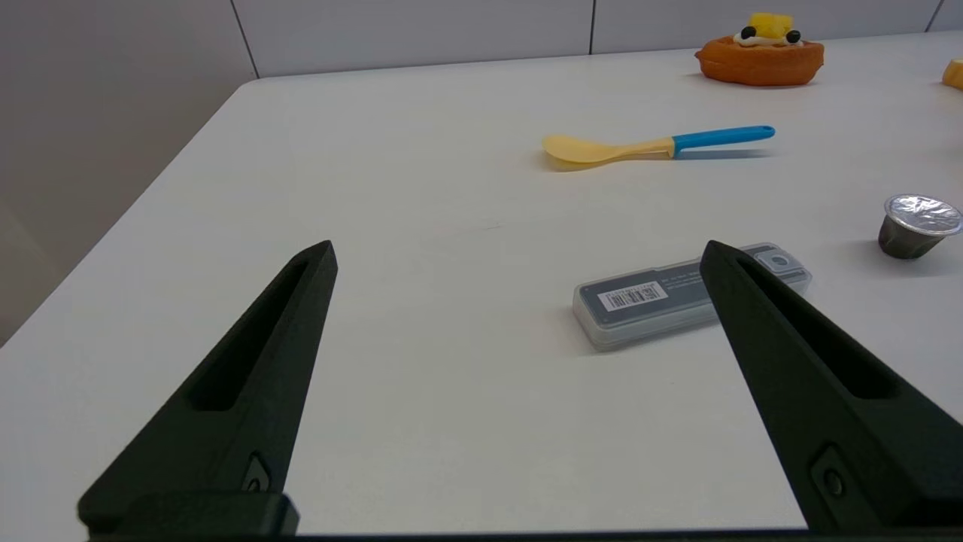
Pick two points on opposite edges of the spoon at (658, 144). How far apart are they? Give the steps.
True size ≈ 15.9 cm
Edges: (545, 150), (750, 141)
Size in pixels = √((750 − 545)² + (150 − 141)²) = 205 px
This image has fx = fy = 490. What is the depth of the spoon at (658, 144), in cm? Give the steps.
Depth = focal length × true size ÷ size in pixels = 490 × 15.9 ÷ 205 = 38.0 cm
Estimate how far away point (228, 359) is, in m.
0.082
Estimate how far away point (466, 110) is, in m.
0.478
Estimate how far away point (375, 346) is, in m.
0.253
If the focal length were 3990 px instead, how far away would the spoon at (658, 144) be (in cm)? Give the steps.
Depth = focal length × true size ÷ size in pixels = 3990 × 15.9 ÷ 205 = 309.5 cm
